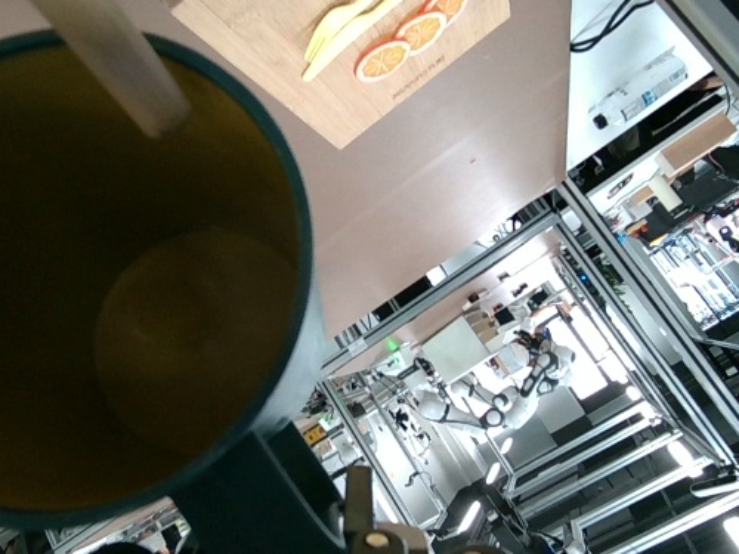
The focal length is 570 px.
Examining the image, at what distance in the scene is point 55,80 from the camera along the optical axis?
0.358 ft

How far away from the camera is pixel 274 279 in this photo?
0.558ft

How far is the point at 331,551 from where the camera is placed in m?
0.09

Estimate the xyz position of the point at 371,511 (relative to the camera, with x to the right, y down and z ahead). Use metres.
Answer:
(0.000, 0.057, 0.135)

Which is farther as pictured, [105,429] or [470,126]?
[470,126]

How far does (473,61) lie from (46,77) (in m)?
0.68

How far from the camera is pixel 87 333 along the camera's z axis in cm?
16.1

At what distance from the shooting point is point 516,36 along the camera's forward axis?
0.73 metres

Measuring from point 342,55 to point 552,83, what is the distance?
52.5 centimetres

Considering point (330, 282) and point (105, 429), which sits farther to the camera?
point (330, 282)

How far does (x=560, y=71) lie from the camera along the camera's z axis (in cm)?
91.7

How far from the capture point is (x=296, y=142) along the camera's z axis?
0.65 m

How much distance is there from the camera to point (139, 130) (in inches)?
4.97

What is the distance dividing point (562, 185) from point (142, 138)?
1631mm

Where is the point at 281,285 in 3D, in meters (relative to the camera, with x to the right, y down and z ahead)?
(-0.026, 0.003, 0.169)

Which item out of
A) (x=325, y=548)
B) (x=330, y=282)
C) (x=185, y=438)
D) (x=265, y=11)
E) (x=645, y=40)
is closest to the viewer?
(x=325, y=548)

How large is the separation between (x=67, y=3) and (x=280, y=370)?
0.209ft

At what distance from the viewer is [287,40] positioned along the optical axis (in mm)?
472

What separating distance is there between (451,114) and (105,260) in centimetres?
72.4

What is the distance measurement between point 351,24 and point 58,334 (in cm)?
42.0

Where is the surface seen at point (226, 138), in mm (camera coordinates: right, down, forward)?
(-30, -29, 120)

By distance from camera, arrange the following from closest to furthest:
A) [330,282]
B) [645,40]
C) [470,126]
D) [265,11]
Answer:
[265,11] → [470,126] → [645,40] → [330,282]

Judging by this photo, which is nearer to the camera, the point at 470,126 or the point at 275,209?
the point at 275,209
